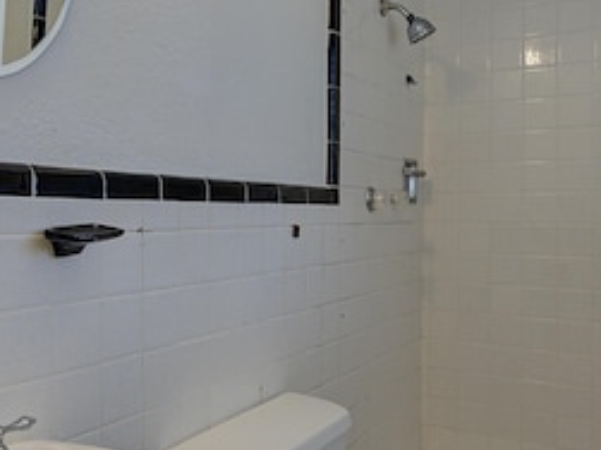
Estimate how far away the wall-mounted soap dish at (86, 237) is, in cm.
113.0
